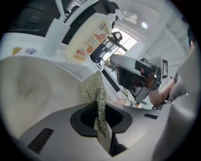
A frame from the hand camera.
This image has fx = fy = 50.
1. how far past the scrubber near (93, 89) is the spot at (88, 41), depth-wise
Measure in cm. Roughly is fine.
Subtracting the depth of the scrubber near (93, 89) from that of the spot at (88, 41) gives 4 cm.
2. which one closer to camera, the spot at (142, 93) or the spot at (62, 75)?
Measured from the camera, the closer of the spot at (142, 93) and the spot at (62, 75) is the spot at (142, 93).
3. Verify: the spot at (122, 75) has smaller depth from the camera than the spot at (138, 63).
Nope.
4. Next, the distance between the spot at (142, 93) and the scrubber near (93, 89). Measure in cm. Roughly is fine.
The distance separating the spot at (142, 93) and the scrubber near (93, 89) is roughly 14 cm.
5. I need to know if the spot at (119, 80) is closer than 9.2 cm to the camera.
Nope.
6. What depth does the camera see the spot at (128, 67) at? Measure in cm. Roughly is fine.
The distance between the camera and the spot at (128, 67) comes out to 9 cm.
